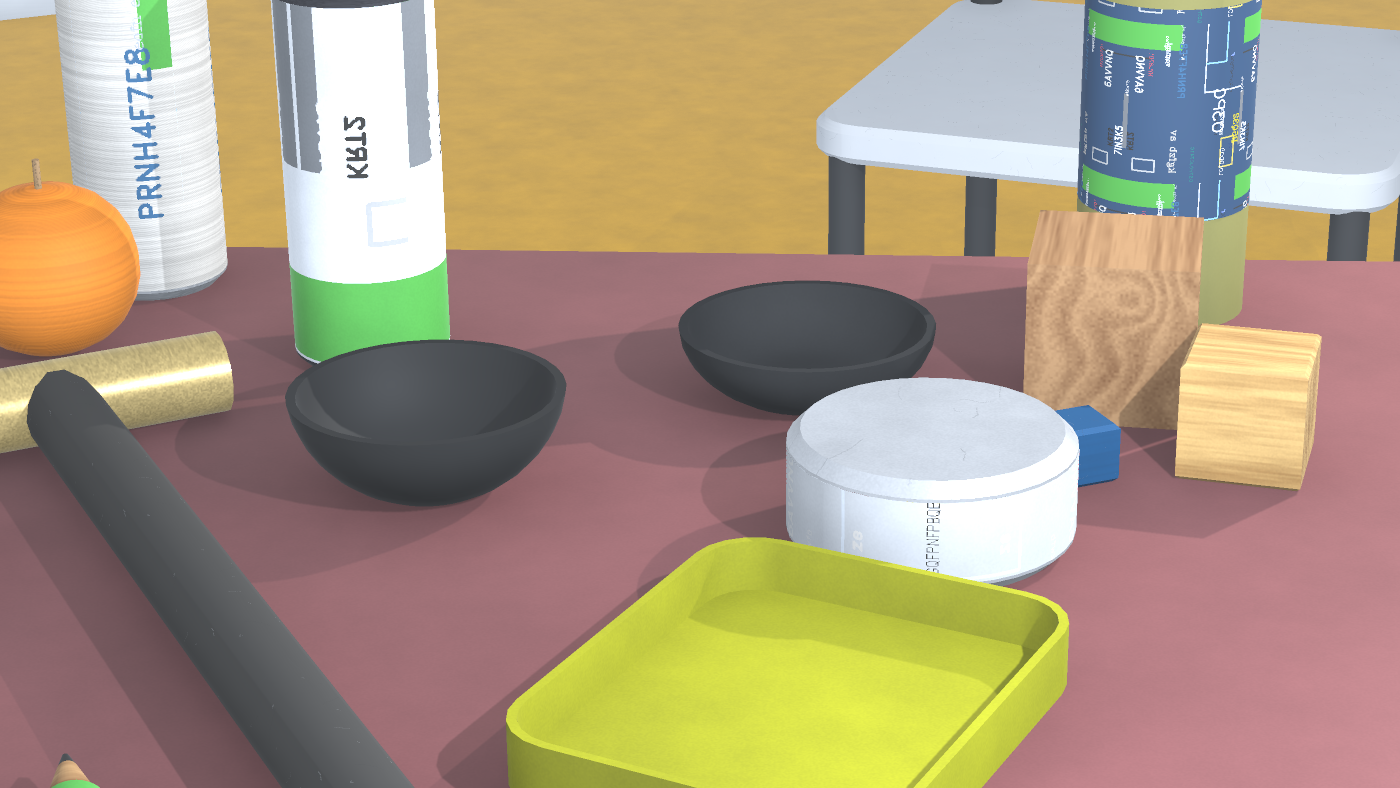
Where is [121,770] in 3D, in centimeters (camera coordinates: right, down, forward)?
(-14.6, 9.5, 71.4)

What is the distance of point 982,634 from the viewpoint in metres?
0.77

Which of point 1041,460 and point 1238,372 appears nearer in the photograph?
point 1041,460

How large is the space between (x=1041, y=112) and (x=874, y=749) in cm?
149.3

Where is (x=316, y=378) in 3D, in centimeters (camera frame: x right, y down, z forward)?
(-11.9, -0.5, 88.2)

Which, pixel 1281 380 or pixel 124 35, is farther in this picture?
pixel 124 35

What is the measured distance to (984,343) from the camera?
98.1 cm

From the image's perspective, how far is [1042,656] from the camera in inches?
28.58

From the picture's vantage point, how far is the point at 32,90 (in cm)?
391.3

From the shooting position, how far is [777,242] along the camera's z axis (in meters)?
3.28

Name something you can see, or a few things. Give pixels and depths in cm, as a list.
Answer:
- cube (1112, 313): 89.7 cm
- can (935, 478): 78.9 cm

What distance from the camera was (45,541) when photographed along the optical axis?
0.84 metres

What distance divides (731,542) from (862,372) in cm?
12.2

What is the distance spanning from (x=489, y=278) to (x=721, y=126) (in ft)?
8.81

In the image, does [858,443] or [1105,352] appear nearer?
[858,443]

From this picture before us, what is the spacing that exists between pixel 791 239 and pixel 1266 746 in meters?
2.59

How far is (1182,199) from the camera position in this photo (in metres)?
0.97

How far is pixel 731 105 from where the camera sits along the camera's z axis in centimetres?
380.4
